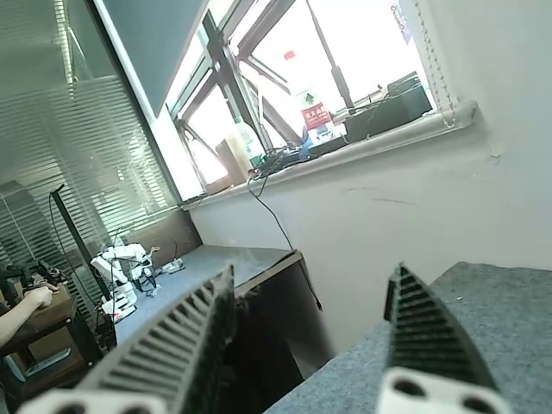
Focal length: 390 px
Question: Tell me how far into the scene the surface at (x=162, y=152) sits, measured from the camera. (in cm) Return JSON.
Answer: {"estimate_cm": 238.5}

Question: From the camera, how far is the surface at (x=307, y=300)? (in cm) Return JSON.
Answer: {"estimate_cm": 144.4}

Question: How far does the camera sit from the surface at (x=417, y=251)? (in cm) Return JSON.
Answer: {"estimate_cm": 86.5}

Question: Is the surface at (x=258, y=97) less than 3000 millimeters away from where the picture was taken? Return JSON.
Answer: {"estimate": true}

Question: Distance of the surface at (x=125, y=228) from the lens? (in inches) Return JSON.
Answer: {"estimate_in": 91.7}

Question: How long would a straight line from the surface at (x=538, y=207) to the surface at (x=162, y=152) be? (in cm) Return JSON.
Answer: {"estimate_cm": 211.5}

